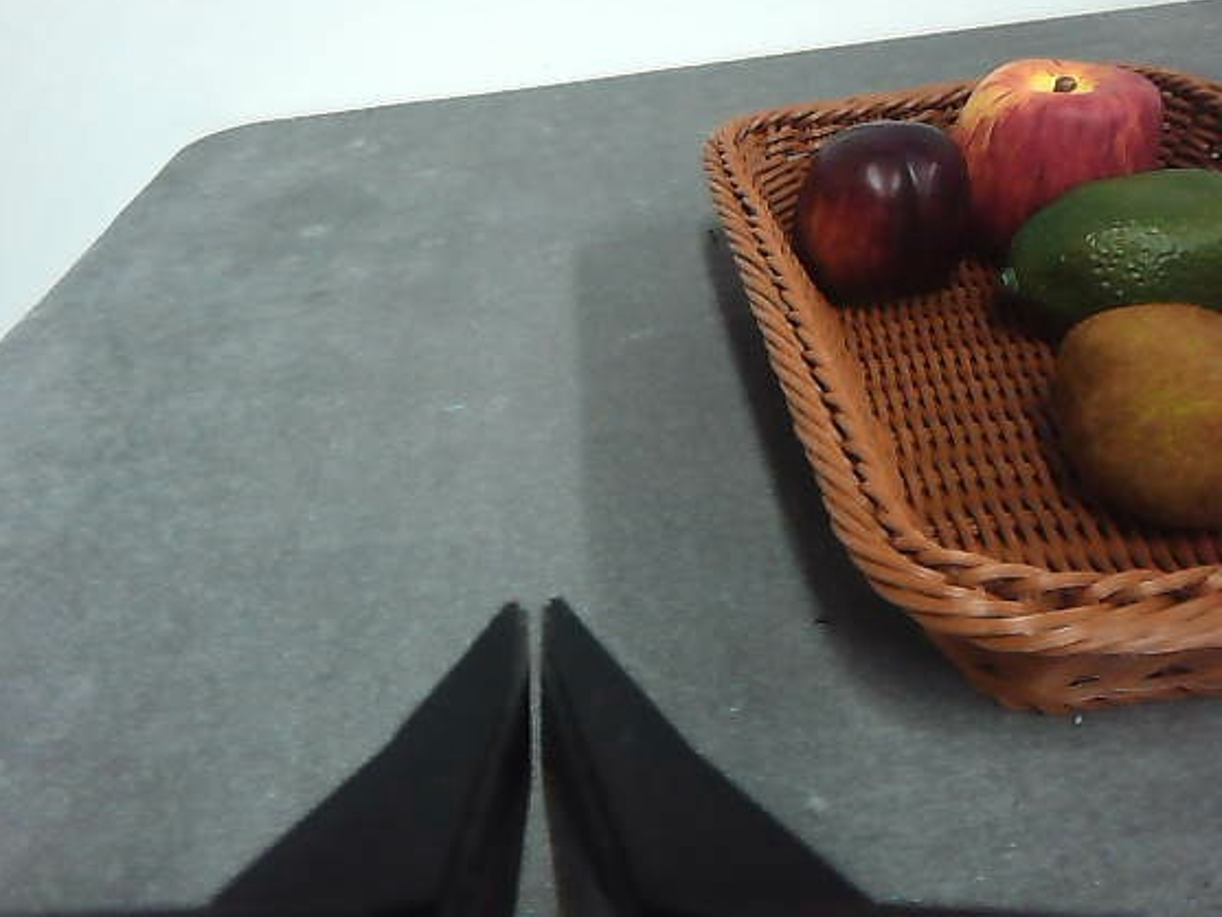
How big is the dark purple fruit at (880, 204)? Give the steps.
Actual span: about 6.3 cm
Edges: (875, 124), (887, 299)
Span in pixels = sqrt((887 - 875)^2 + (299 - 124)^2) = 175 px
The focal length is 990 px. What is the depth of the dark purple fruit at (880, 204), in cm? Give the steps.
Depth = focal length * actual span / span in pixels = 990 * 6.3 / 175 = 35.6 cm
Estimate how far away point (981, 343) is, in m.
0.35
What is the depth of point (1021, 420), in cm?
30.9
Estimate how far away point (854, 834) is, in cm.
21.7
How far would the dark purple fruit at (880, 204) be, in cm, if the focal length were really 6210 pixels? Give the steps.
Depth = focal length * actual span / span in pixels = 6210 * 6.3 / 175 = 223.6 cm
